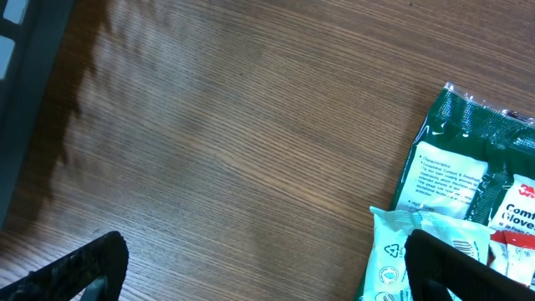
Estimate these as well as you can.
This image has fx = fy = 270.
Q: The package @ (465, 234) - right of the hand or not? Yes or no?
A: yes
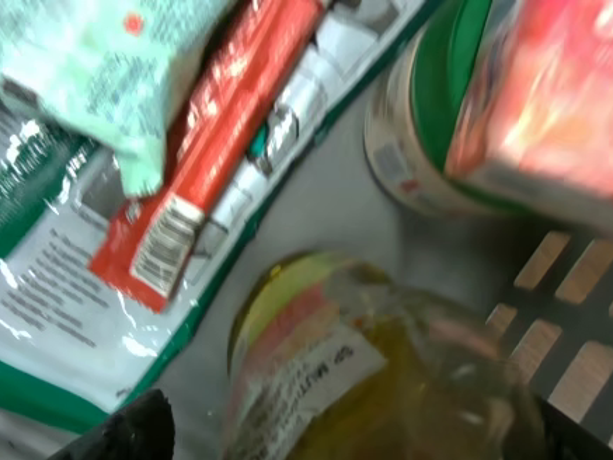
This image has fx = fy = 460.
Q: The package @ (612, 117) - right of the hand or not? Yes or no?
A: yes
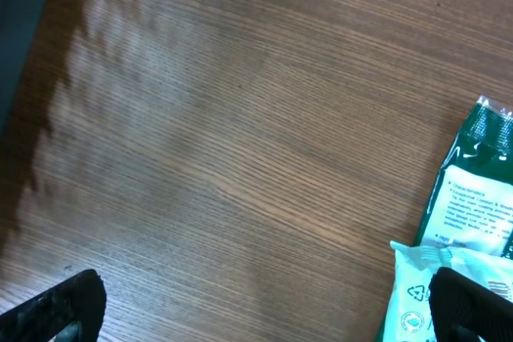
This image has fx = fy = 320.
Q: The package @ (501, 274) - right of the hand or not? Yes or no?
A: yes
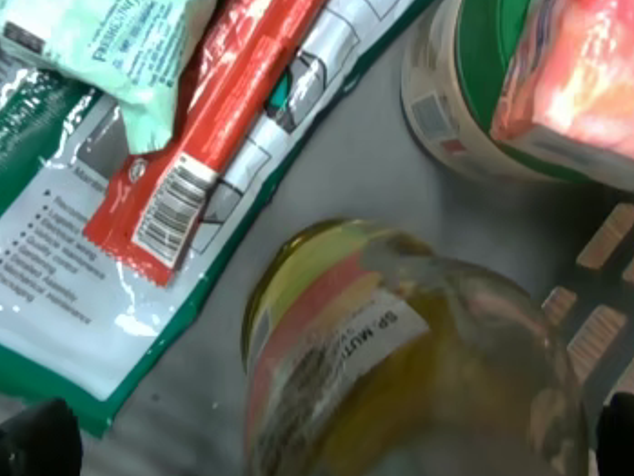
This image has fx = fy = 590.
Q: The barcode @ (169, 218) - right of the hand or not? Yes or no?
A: no
